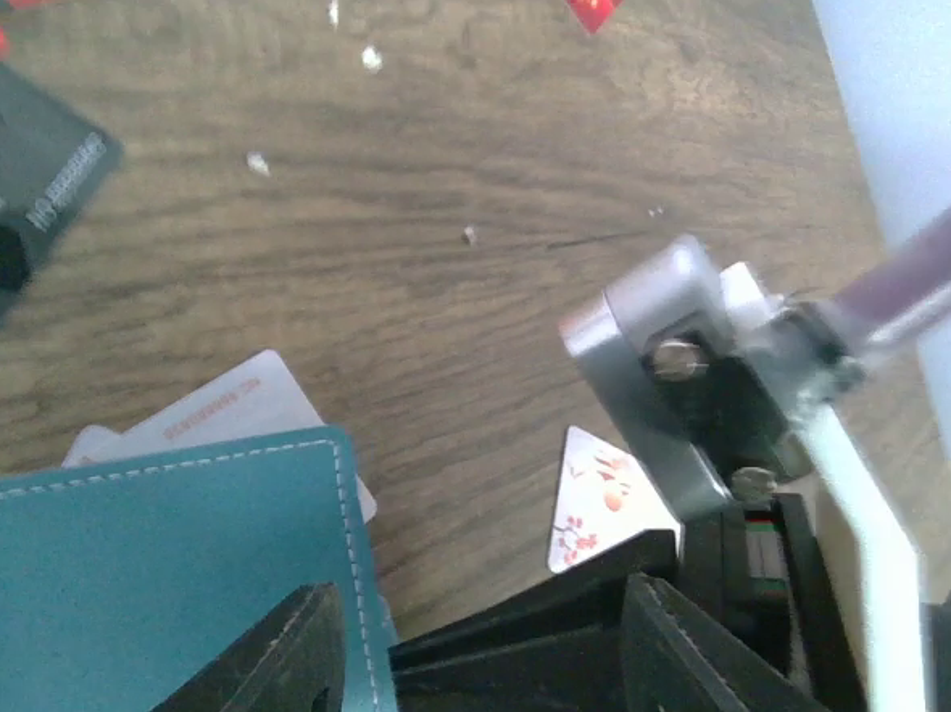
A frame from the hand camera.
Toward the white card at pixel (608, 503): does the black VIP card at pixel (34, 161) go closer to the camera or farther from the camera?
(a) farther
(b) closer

a

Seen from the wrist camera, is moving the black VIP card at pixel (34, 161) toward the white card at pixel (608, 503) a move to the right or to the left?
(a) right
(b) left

a

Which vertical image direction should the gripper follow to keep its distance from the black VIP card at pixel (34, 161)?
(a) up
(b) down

b

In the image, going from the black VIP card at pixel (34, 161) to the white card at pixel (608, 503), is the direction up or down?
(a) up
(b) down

b

